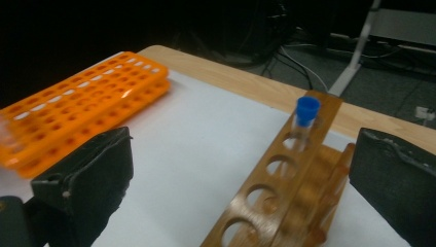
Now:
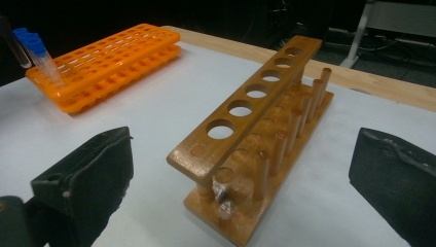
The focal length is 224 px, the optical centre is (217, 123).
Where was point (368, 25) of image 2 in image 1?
[372, 33]
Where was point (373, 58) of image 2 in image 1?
[376, 66]
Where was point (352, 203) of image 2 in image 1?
out of view
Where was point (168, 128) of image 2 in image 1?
[150, 202]
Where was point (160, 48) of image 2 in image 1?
[145, 88]
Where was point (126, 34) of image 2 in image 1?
[106, 66]
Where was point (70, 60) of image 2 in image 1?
[35, 104]
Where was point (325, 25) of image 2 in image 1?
[326, 31]
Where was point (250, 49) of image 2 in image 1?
[250, 80]
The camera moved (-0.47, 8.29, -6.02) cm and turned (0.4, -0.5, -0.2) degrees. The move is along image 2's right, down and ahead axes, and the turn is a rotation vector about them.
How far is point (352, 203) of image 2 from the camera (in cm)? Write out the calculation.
Same point in image 1: out of view, so can't triangulate
Depth by eye: about 21.0 cm
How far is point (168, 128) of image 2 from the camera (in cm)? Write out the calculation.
Same point in image 1: (150, 202)
Lens distortion: small
Corrected for the turn = (150, 202) rotated by (-0.4, 0.5, 0.2) degrees = (152, 203)
Parallax in y = 203 - 128 = 75 px
Pixels from centre = 203 - 123 = 80 px
Depth = (focal length * move down - pixels from centre * move ahead) / parallax = (224 * 8.29 - 80 * (-6.02)) / 75 = (1856.96 - (-481.6)) / 75 = 2338.56 / 75 = 31.2 cm
